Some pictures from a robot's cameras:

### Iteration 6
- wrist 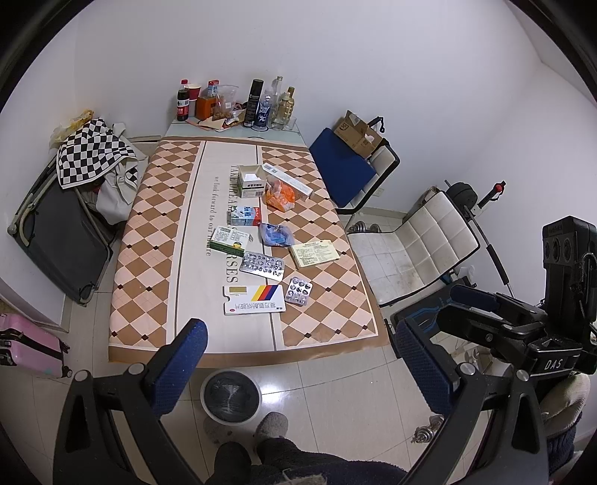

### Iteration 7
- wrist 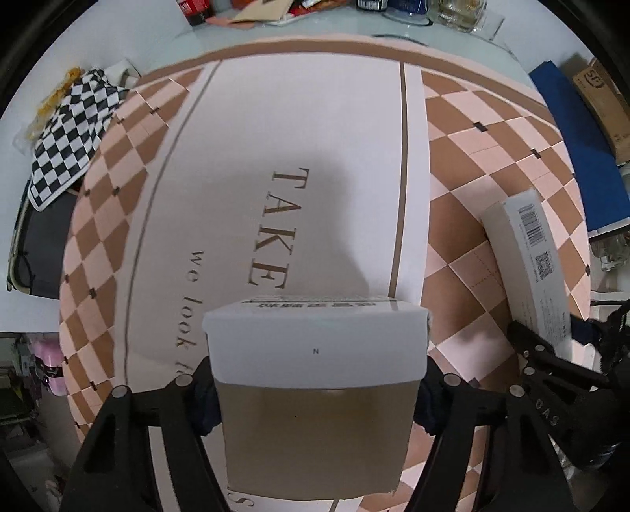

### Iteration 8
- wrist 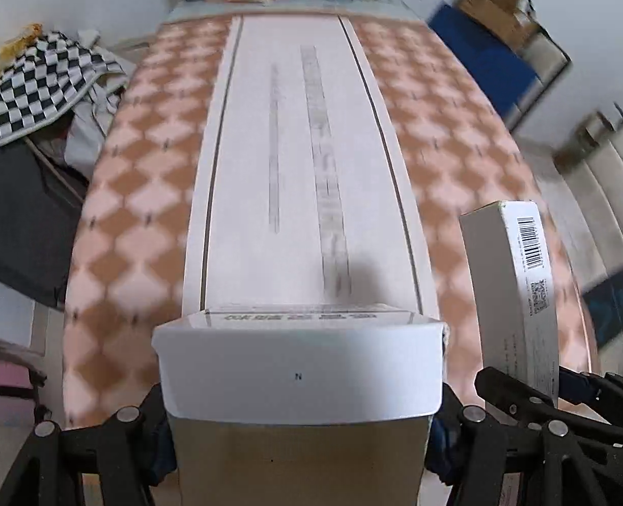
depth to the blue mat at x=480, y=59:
0.813 m
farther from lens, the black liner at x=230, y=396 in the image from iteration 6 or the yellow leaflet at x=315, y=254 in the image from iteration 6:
the black liner
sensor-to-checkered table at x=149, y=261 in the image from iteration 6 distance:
0.494 m
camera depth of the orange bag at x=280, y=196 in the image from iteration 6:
0.717 m
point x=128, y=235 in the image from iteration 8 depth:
0.299 m
